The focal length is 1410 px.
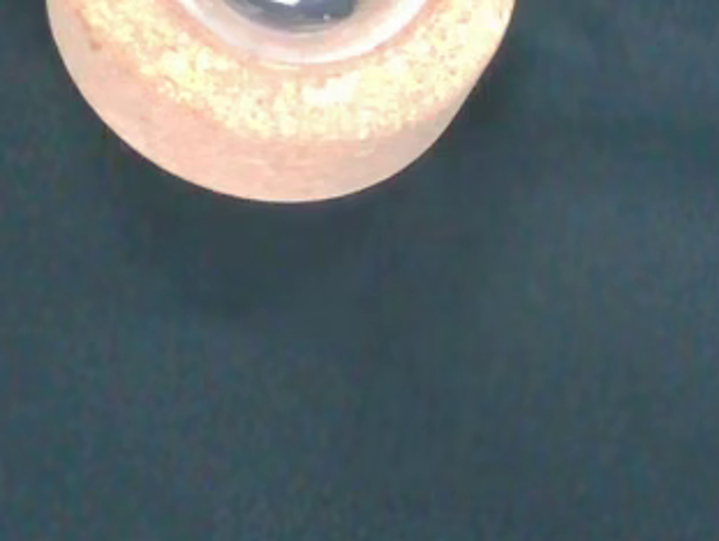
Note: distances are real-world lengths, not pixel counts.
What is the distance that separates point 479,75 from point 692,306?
0.063 metres

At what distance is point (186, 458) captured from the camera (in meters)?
0.239

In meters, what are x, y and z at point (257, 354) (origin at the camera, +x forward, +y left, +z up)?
(0.246, 0.017, -0.015)

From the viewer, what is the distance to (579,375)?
257mm

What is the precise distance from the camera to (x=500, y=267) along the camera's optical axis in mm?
260

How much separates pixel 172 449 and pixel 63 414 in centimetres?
1.8

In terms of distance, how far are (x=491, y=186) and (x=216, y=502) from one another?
0.077m

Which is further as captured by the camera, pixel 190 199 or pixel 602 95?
pixel 602 95

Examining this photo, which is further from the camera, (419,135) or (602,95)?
(602,95)

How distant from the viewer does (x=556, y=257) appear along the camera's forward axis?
0.262 m

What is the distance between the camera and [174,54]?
228mm

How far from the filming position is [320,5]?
0.232m

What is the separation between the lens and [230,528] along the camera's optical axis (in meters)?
0.237

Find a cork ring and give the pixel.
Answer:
[267, 98]

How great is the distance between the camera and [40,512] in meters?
0.232

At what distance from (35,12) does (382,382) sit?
0.088m

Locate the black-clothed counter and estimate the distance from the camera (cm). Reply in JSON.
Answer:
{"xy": [694, 493], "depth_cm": 25.5}

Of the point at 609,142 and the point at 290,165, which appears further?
the point at 609,142

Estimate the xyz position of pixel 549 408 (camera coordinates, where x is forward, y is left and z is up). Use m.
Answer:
(0.254, -0.034, -0.025)
